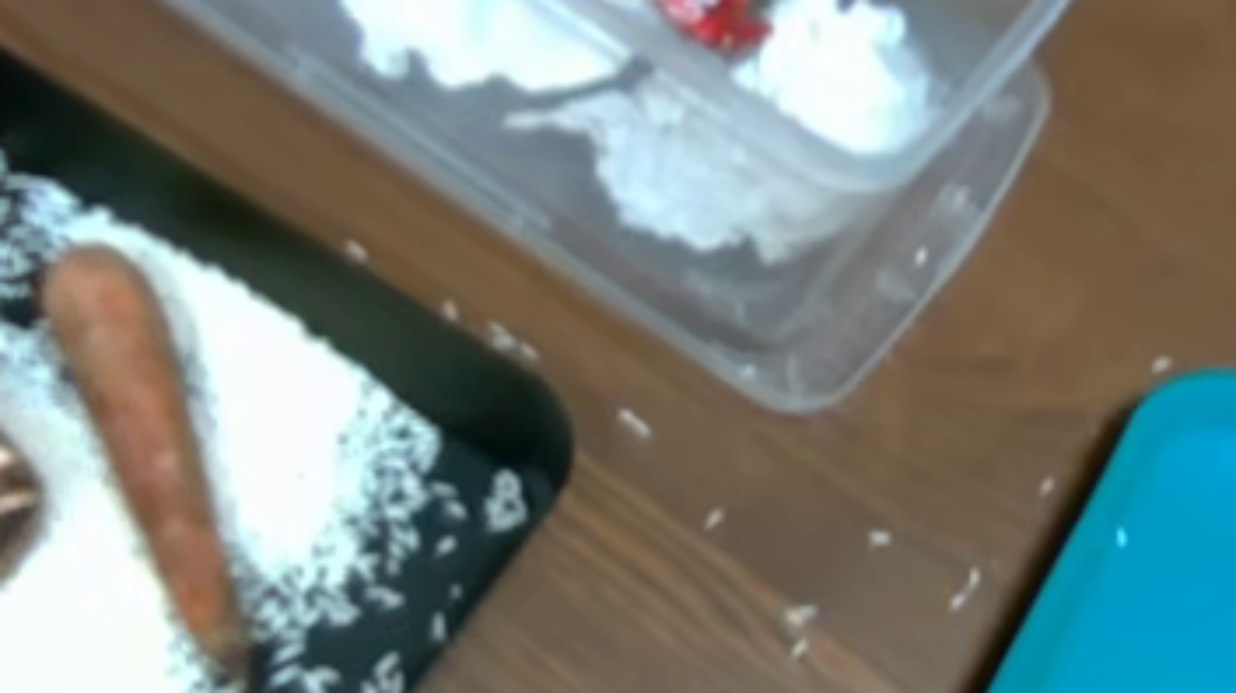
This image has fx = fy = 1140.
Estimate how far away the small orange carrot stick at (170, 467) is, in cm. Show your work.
True size ≈ 11.4 cm
Edge pixels: (77, 250), (250, 652)
Size in the image = √((250 − 77)² + (652 − 250)²) = 438 px
Depth = focal length × true size / size in the image = 1140 × 11.4 / 438 = 29.7 cm
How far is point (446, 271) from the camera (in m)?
0.35
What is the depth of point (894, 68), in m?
0.40
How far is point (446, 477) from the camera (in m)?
0.32
